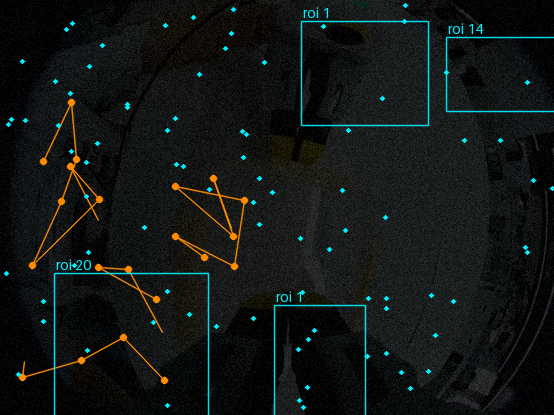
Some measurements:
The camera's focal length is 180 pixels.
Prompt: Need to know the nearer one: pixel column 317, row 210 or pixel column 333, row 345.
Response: Pixel column 333, row 345.

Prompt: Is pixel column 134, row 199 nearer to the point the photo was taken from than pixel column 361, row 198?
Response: Yes.

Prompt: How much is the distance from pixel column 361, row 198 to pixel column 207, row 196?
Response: Approximately 0.191 metres.

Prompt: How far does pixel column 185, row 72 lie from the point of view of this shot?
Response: Approximately 0.170 metres.

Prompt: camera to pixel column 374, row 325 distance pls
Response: Approximately 0.240 metres.

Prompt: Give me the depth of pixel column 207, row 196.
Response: Approximately 0.183 metres.

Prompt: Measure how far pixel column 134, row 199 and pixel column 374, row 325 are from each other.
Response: Approximately 0.396 metres.

